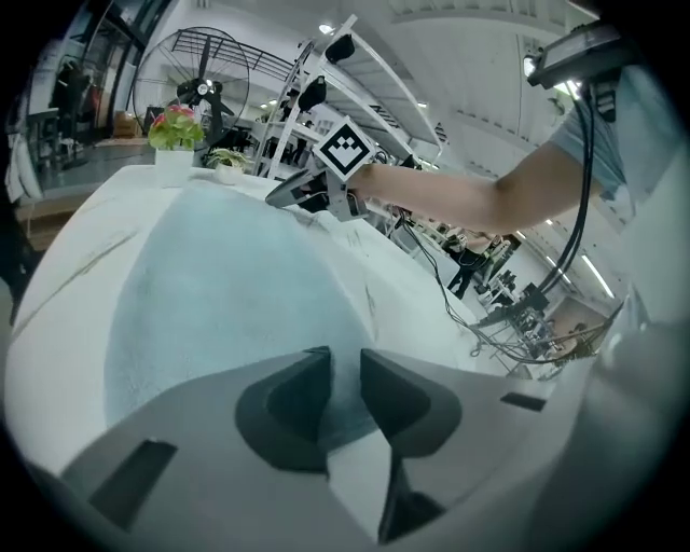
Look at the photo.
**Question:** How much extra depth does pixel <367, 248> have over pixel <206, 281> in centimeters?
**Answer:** 24.6

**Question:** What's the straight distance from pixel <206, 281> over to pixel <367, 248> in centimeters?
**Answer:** 30.7

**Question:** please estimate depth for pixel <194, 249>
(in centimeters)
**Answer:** 13.1

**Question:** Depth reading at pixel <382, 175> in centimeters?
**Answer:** 23.7

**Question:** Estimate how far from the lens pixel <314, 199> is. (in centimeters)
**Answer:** 29.2

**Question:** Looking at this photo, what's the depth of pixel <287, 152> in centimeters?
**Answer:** 206.6

